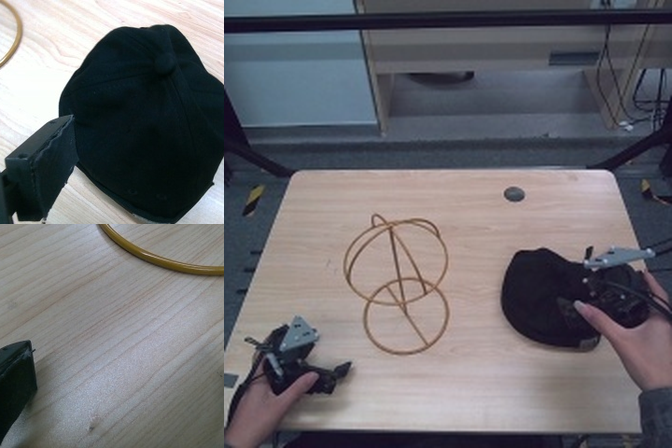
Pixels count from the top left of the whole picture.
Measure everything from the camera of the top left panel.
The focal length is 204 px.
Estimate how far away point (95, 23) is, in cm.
29.6
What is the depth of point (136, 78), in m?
0.155
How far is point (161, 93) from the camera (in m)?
0.147
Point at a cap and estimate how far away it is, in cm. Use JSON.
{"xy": [148, 107], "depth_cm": 15.1}
